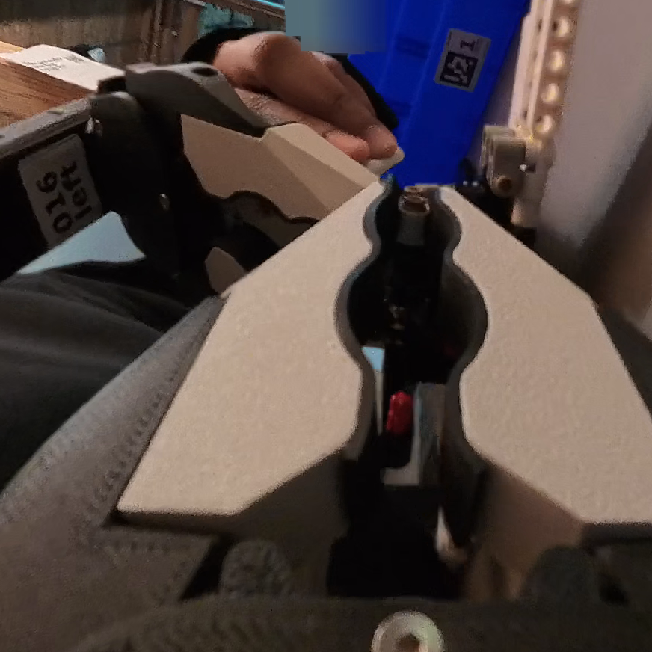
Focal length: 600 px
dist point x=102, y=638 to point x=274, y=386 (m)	0.03
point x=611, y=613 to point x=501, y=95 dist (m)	0.37
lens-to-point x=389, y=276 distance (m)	0.14
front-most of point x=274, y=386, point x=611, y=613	point x=611, y=613
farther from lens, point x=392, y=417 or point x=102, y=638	point x=392, y=417
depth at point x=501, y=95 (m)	0.37
